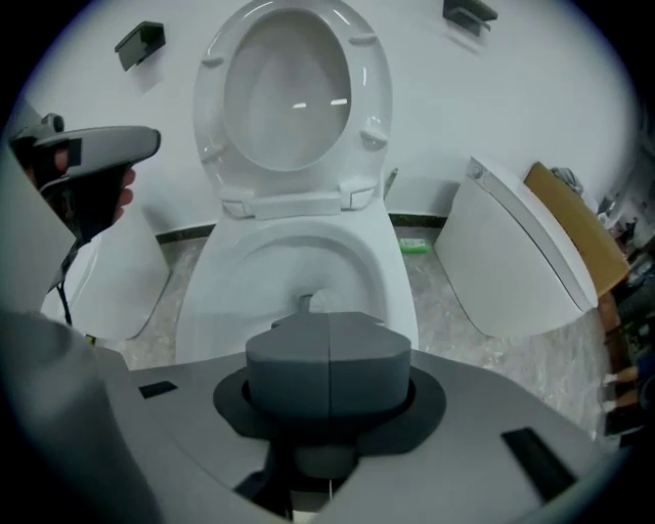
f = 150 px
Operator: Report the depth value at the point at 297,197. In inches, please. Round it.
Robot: ~11 in
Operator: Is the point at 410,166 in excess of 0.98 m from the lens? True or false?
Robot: false
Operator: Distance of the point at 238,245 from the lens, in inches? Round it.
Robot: ~10 in
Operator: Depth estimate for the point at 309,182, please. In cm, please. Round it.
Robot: ~26 cm
